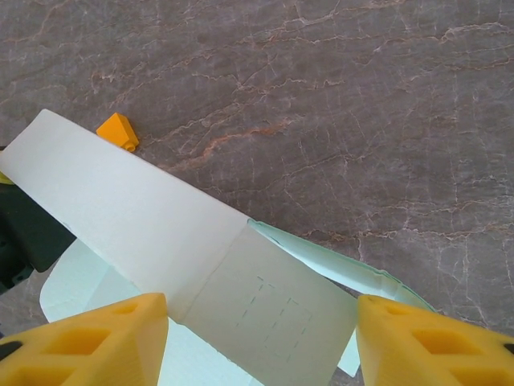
Q1. I need to know whether the small orange block at x=116, y=130 is less than 20cm from the hand's fingertips. (yes/no)
A1. No.

